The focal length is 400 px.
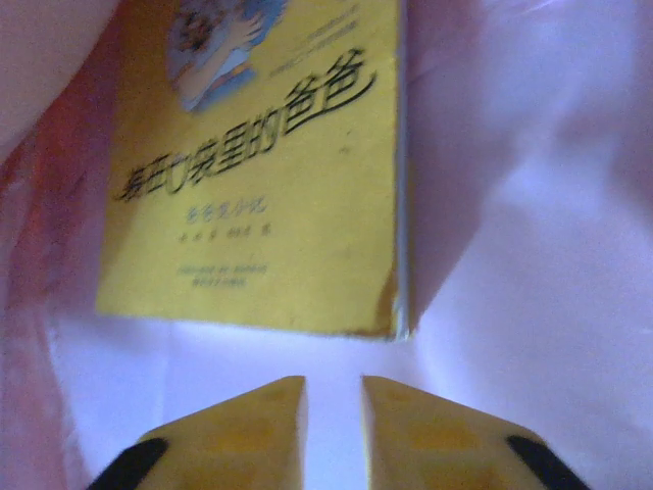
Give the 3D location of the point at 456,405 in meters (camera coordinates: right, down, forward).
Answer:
(0.024, 0.029, 0.074)

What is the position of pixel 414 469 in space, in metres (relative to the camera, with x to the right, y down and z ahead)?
(0.012, 0.032, 0.057)

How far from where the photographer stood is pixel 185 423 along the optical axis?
7.0cm

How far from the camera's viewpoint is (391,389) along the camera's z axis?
8.3 centimetres

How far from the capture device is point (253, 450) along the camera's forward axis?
64mm

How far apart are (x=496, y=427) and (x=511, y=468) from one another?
1.1 cm

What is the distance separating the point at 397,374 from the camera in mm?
139

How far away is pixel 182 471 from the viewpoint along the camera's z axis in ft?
0.19

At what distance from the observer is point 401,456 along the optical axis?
60 mm

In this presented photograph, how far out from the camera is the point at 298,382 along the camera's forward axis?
0.287ft

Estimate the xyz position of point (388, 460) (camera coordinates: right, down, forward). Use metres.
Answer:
(0.009, 0.033, 0.061)

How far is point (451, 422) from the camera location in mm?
71

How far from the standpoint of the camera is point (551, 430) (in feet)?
0.38
